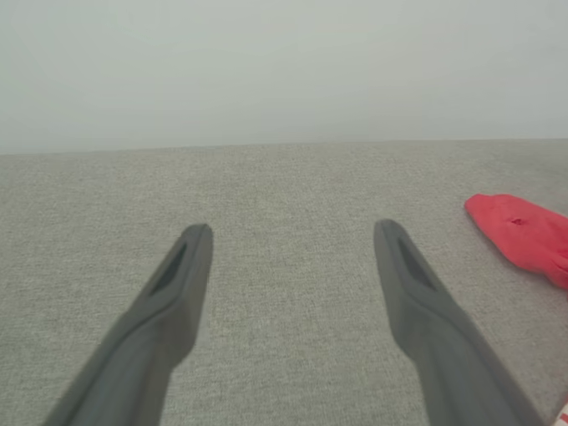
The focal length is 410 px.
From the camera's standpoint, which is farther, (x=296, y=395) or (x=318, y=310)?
(x=318, y=310)

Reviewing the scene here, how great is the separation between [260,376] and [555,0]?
0.666 m

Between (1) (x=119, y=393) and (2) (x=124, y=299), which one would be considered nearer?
(1) (x=119, y=393)

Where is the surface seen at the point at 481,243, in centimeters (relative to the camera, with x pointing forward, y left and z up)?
(29.7, -14.8, -2.3)

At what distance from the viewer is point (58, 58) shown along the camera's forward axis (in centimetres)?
53.1

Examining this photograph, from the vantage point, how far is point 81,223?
1.035 feet

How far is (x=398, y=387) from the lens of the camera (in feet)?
0.687

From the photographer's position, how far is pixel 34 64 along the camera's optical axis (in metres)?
0.531

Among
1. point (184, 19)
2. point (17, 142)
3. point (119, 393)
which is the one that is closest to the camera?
point (119, 393)

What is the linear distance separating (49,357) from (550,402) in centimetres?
26.5

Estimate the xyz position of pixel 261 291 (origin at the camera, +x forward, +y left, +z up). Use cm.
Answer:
(25.9, 1.4, -4.9)

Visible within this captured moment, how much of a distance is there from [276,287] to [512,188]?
0.247 m

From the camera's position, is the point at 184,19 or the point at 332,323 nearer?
the point at 332,323

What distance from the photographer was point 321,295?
0.257 m

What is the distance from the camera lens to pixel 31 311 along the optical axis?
24.8cm

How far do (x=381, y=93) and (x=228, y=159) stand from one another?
306 mm

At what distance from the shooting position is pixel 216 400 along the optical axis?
0.204 metres

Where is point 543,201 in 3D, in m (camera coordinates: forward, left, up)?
(0.347, -0.231, 0.010)

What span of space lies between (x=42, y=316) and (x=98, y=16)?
40.9 centimetres

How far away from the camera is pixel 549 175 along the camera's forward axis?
39.1cm

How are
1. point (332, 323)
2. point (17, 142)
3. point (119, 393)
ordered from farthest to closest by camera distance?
point (17, 142) > point (332, 323) > point (119, 393)

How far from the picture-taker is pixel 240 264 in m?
0.277

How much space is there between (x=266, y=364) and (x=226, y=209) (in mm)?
143
